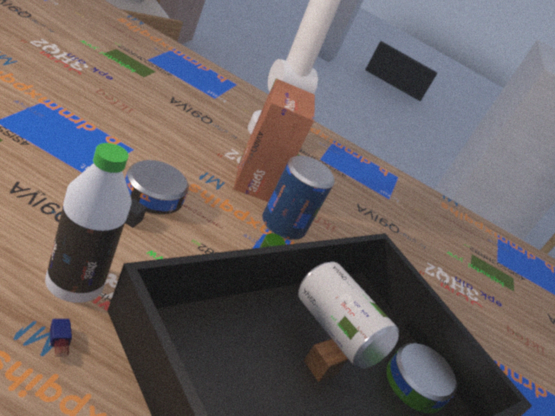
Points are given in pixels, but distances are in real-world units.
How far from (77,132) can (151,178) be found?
162 millimetres

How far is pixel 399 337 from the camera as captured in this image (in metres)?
0.781

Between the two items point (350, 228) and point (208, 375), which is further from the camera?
point (350, 228)

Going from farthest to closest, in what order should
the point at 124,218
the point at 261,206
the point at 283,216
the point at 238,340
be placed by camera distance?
the point at 261,206 → the point at 283,216 → the point at 238,340 → the point at 124,218

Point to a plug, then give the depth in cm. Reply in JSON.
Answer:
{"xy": [61, 336], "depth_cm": 57.1}

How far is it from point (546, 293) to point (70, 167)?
0.852 m

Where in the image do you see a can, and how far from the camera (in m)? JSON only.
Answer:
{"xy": [297, 198], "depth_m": 0.810}

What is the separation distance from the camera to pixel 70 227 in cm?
57.0

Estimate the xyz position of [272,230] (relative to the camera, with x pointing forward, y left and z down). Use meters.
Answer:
(0.850, 0.007, 0.033)

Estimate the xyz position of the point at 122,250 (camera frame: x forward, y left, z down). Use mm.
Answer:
(713, 189, 52)

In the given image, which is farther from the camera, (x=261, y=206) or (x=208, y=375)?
(x=261, y=206)

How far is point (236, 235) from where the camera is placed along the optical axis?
0.820m

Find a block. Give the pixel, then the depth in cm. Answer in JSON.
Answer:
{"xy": [325, 360], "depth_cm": 65.2}

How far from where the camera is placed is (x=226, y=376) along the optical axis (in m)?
0.622

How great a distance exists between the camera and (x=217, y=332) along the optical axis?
2.181ft

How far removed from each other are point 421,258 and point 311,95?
0.333 m

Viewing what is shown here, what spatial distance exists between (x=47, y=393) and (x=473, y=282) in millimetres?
705

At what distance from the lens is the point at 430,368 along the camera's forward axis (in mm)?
703

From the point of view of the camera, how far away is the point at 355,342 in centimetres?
63.0

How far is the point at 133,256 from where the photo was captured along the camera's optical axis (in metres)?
0.711
